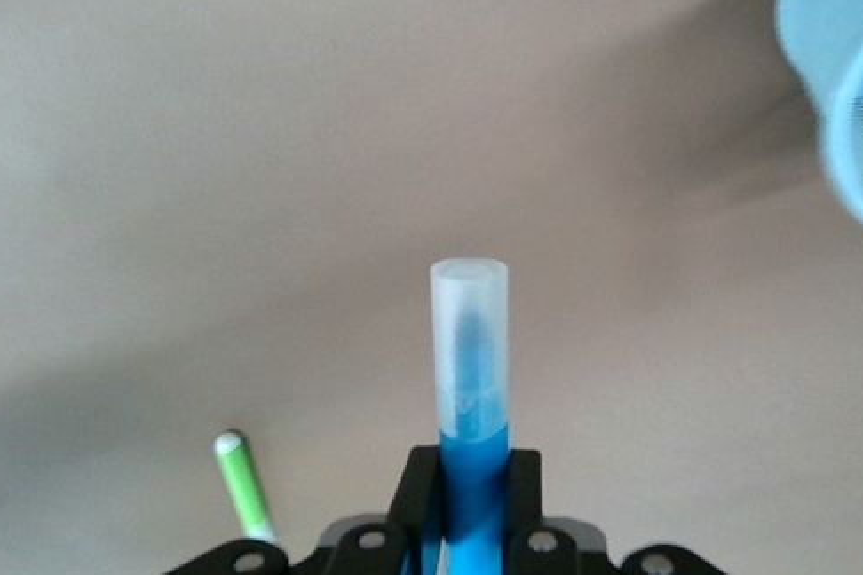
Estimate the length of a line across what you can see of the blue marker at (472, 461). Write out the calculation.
True size ≈ 1.3 cm
Edge pixels: (443, 461), (505, 461)
Apparent size = 505 - 443 = 62 px
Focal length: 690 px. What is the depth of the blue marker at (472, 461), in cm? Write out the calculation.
Distance = focal length * true size / apparent size = 690 * 1.3 / 62 = 14.5 cm
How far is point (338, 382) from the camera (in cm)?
41.0
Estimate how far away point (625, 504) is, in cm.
44.7
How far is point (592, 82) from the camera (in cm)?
28.4
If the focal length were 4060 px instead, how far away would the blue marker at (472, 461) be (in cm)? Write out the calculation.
Distance = focal length * true size / apparent size = 4060 * 1.3 / 62 = 85.1 cm
